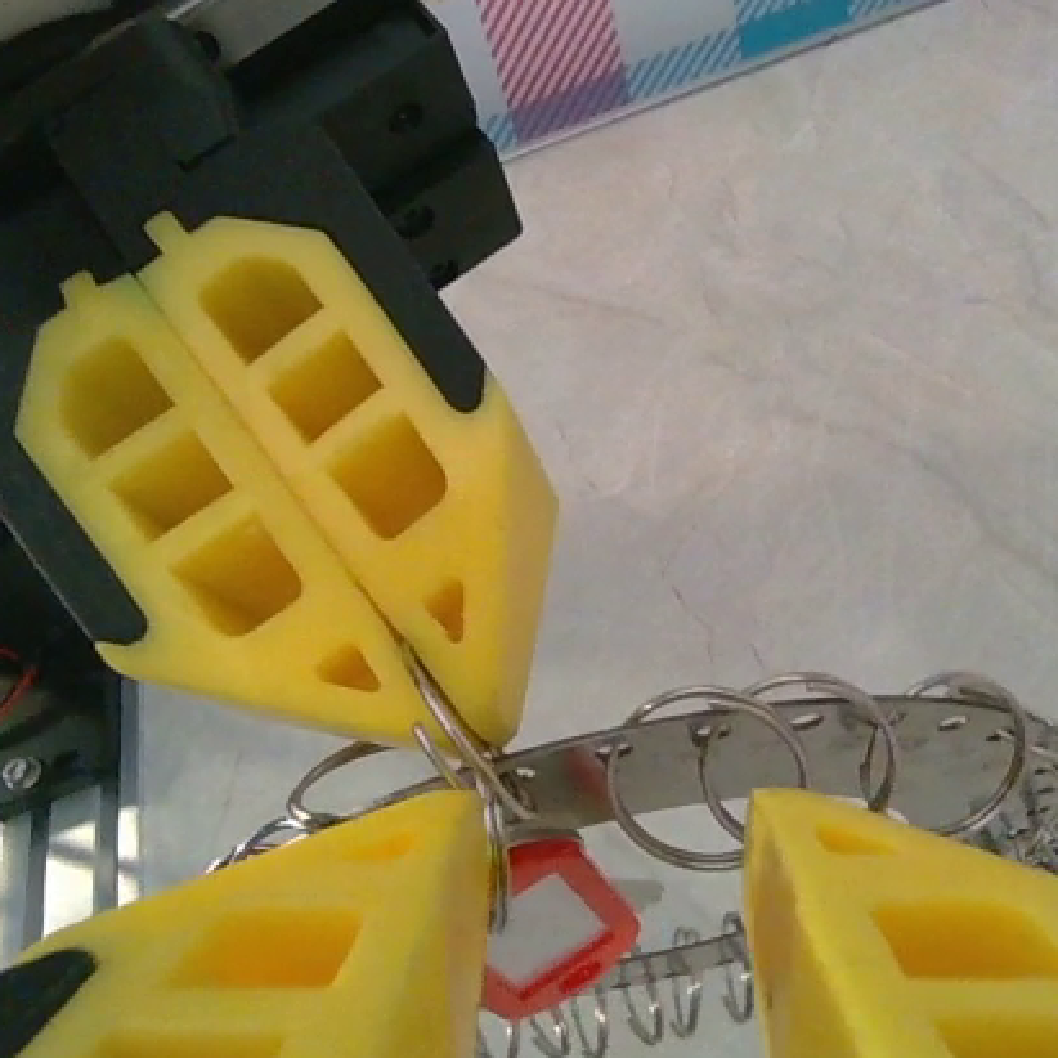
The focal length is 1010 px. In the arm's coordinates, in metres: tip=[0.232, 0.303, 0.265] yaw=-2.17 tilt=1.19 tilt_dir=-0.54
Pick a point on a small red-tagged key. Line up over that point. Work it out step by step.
Small red-tagged key: pixel (572, 922)
Going straight down, the gripper lands at: (657, 938)
Offset right in the image ≈ -0.008 m
Offset up in the image ≈ 0.001 m
Image right, in the arm's axes = (cos(yaw), sin(yaw)) = (cos(-2.17), sin(-2.17)) = (-0.564, -0.826)
Image up, in the arm's axes = (-sin(yaw), cos(yaw)) = (0.826, -0.564)
Move = offset right · image right + offset up · image up = -0.008 · (-0.564, -0.826) + 0.001 · (0.826, -0.564) = (0.005, 0.006) m
Goal = tip + move = (0.232, 0.303) + (0.005, 0.006) = (0.237, 0.309) m
Length of the move = √(0.005² + 0.006²) = 0.008 m
Lined up before the move (within 0.02 m)? 0.008 < 0.02, so yes
